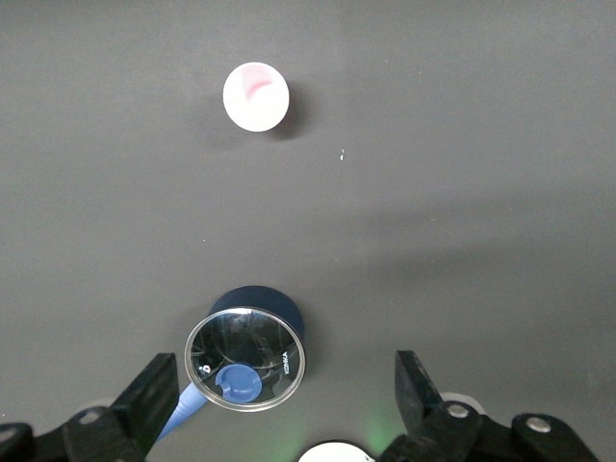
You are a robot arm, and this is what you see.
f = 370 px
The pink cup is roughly 8 cm across.
